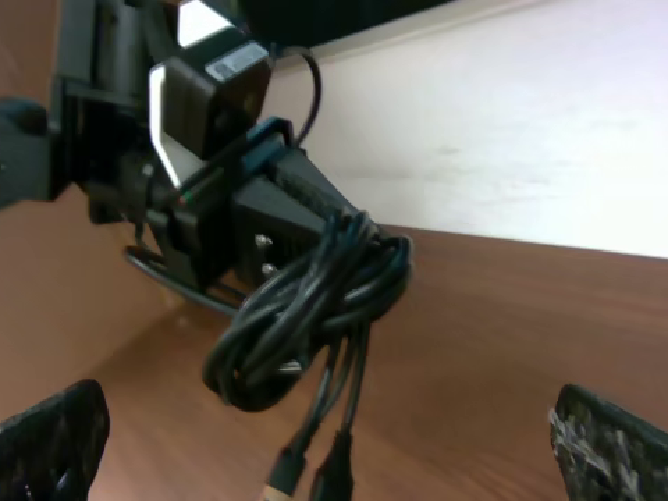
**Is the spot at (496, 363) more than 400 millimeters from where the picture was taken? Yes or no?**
yes

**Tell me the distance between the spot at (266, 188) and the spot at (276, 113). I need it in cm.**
89.1 centimeters

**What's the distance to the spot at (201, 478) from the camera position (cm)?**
59.1 centimeters

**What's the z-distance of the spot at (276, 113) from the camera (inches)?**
41.5 inches

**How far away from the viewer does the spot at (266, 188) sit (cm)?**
21.9 centimeters

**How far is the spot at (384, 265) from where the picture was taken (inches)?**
7.1 inches

